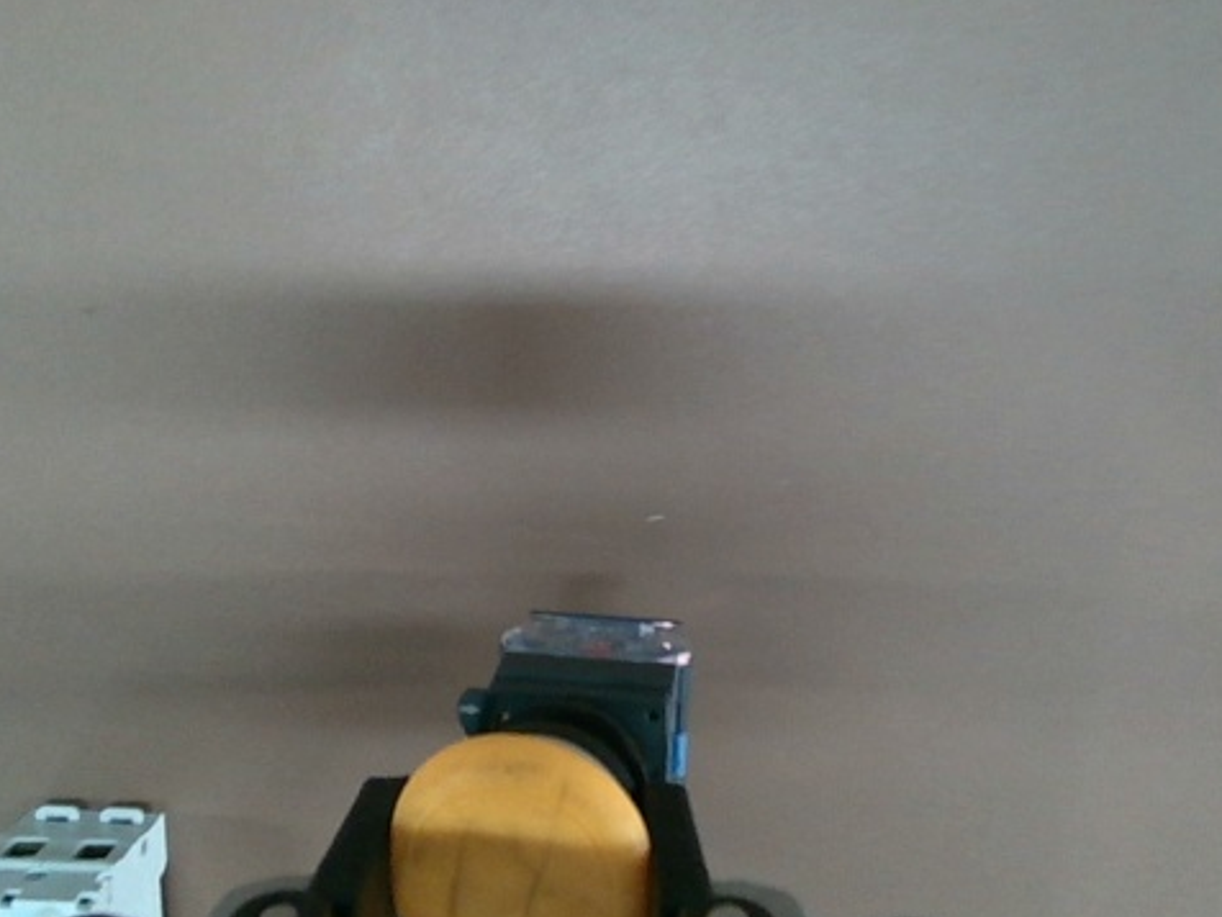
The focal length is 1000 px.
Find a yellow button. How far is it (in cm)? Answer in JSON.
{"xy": [519, 843], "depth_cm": 13.2}
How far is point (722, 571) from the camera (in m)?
0.26
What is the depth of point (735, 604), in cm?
25.8
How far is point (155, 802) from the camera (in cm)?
26.6
